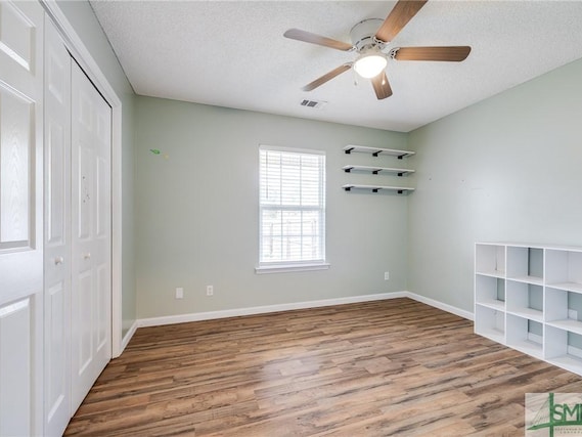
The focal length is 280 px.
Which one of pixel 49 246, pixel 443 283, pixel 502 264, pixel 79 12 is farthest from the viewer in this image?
pixel 443 283

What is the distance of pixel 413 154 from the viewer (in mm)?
4251

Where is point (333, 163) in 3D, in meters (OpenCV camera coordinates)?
(0.63, -0.79, 4.00)

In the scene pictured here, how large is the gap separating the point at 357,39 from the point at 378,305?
329cm

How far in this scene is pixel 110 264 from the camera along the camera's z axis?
2449 mm

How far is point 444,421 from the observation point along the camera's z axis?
1642mm

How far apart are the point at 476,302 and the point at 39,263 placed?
3.67 metres

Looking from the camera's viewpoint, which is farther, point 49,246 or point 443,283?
point 443,283

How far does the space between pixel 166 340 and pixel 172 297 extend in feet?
1.87

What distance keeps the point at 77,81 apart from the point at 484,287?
4.06 metres

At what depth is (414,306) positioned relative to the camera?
389cm

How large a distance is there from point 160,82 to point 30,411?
2.80 metres

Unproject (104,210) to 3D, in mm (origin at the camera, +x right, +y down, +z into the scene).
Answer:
(-1488, -65, 2317)

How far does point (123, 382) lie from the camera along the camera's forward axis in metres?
2.13

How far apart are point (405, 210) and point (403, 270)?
959 millimetres

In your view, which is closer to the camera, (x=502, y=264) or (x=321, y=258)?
(x=502, y=264)

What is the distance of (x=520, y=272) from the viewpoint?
2725 millimetres

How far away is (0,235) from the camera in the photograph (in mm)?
1069

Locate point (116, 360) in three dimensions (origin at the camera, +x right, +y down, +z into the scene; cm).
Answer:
(-149, 122, 246)

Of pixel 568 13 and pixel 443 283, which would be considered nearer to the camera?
pixel 568 13

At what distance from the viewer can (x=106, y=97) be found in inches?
92.1

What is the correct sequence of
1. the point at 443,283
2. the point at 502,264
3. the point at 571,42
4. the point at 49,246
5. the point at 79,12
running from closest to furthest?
the point at 49,246 → the point at 79,12 → the point at 571,42 → the point at 502,264 → the point at 443,283

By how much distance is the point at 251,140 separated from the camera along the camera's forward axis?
11.9 feet
